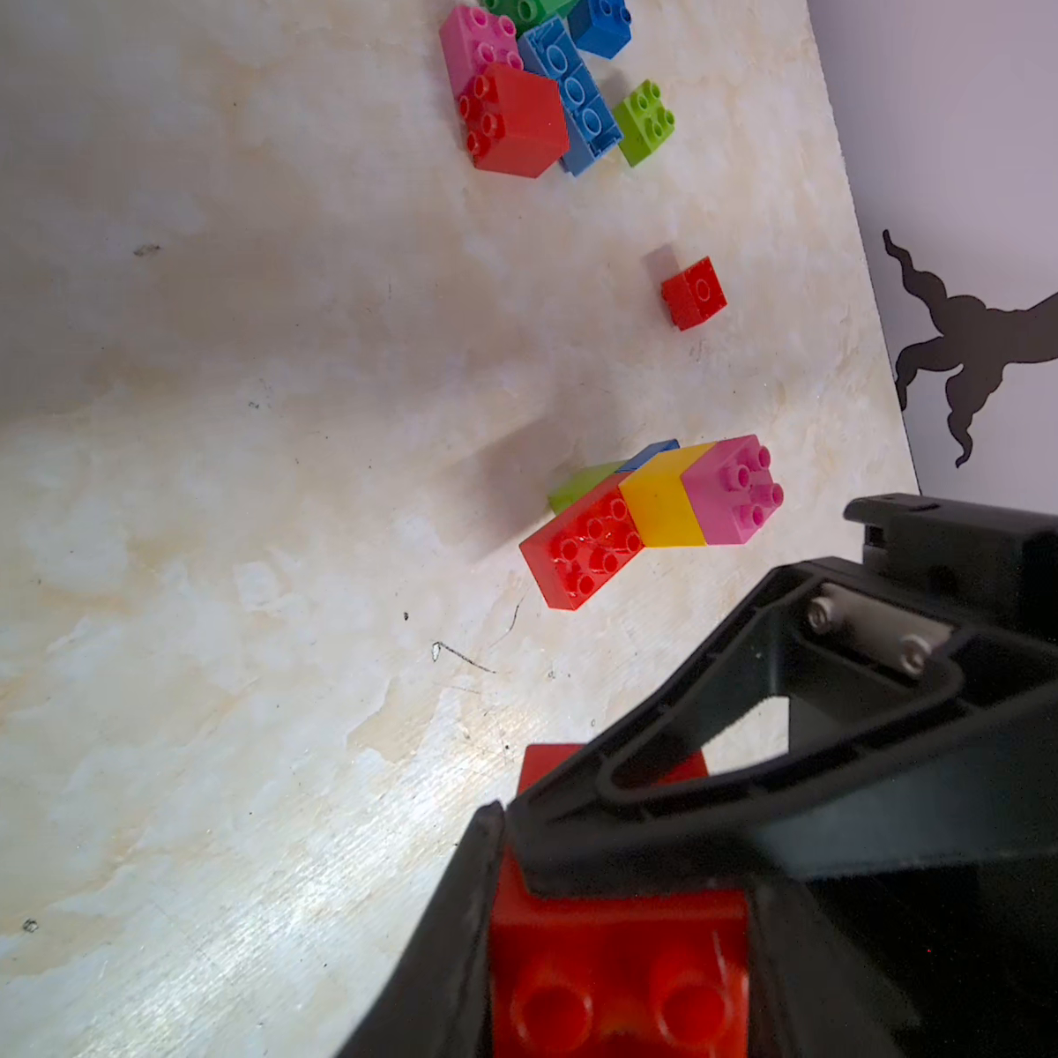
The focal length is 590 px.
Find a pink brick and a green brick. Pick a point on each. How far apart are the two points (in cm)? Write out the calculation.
Pink brick: at (480, 41), depth ≈ 28.6 cm
Green brick: at (644, 119), depth ≈ 35.7 cm
Offset in the image plane ≈ 8.4 cm
Depth offset = 35.7 - 28.6 = 7.1 cm
Total distance = √(offset in the image plane² + depth offset²) = √(8.4² + 7.1²) = 11.0 cm
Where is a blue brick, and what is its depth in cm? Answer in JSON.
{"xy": [551, 56], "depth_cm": 31.6}
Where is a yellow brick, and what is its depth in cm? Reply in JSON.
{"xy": [657, 497], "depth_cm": 25.5}
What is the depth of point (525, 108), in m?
0.285
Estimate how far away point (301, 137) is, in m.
0.247
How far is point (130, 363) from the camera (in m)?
0.204
